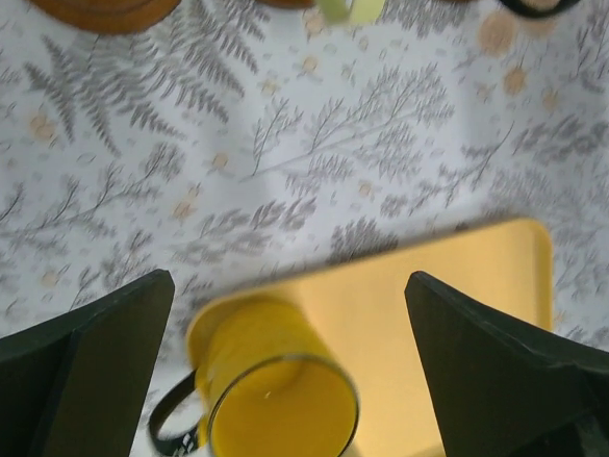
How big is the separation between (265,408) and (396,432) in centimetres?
13.7

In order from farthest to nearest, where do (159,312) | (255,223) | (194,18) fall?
1. (255,223)
2. (194,18)
3. (159,312)

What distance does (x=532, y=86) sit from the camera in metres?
0.318

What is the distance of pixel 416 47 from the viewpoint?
28.7cm

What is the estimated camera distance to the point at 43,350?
0.249 ft

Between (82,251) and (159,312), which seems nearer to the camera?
(159,312)

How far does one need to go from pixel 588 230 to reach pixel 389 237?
0.198 m

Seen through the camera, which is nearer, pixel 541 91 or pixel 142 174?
pixel 142 174

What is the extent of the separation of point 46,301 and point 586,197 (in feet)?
1.436

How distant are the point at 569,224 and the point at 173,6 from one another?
0.361 metres

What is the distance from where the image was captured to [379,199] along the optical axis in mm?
307

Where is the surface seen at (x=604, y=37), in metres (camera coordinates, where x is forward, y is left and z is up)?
(0.325, -0.240, 0.153)

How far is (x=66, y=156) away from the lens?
0.809 feet

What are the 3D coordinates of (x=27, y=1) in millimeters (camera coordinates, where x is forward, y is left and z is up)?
(223, 156, 128)

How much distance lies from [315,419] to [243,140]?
0.193 meters

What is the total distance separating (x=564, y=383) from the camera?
63mm

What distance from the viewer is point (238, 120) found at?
0.879 feet

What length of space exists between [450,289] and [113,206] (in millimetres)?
221

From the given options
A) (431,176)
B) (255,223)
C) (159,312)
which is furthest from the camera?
(431,176)

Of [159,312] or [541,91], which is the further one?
[541,91]

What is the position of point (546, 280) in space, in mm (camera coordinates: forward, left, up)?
(355, -212, -46)

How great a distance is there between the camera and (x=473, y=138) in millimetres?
316

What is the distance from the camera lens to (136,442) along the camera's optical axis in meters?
0.303
